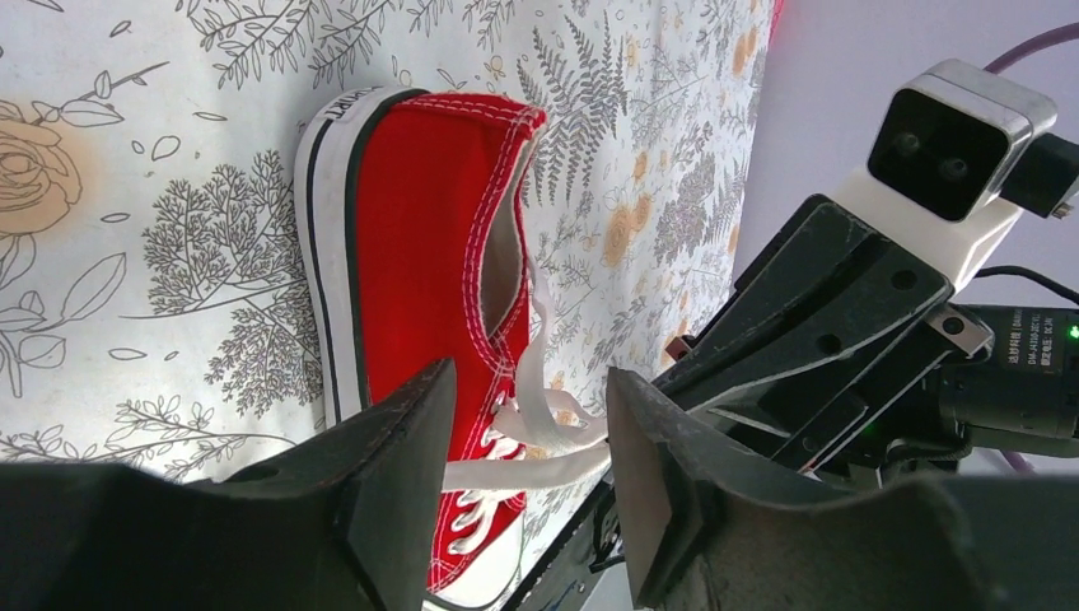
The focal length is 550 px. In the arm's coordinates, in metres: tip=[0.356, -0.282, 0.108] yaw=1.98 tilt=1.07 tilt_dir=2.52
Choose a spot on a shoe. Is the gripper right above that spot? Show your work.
Shoe: pixel (414, 155)
Going straight down, the gripper lands at: (380, 329)
Offset right in the picture ~ 0.010 m
Offset up in the picture ~ 0.056 m
Picture right, in the arm's axes = (cos(yaw), sin(yaw)) = (cos(1.98), sin(1.98)) = (-0.398, 0.917)
Picture up, in the arm's axes = (-sin(yaw), cos(yaw)) = (-0.917, -0.398)
Move = offset right * picture right + offset up * picture up = 0.010 * (-0.398, 0.917) + 0.056 * (-0.917, -0.398) = (-0.055, -0.013) m
Target = tip + move = (0.356, -0.282) + (-0.055, -0.013) = (0.301, -0.295) m
Distance to move = sqrt((-0.055)**2 + (-0.013)**2) = 0.057 m
Lined up (within 0.02 m)? 0.057 >= 0.02, so no
